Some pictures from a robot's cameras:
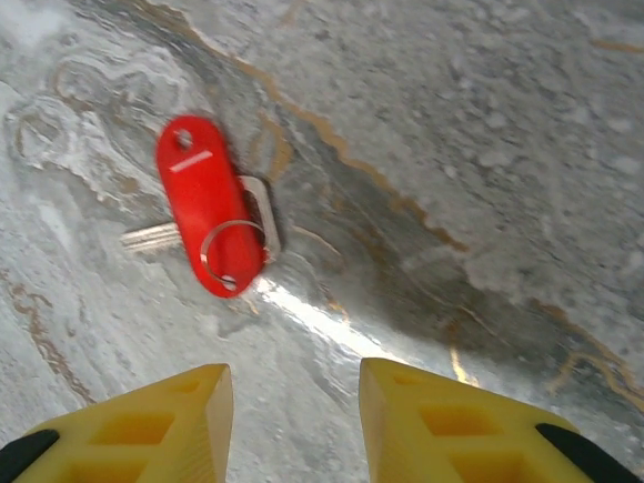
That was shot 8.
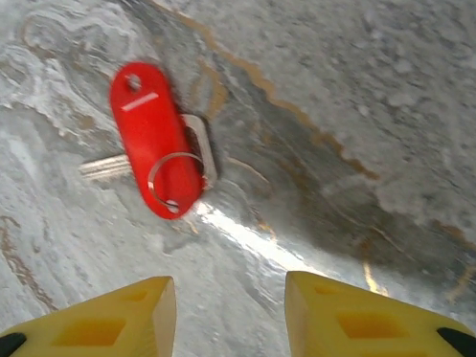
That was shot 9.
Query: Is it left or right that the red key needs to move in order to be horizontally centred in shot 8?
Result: right
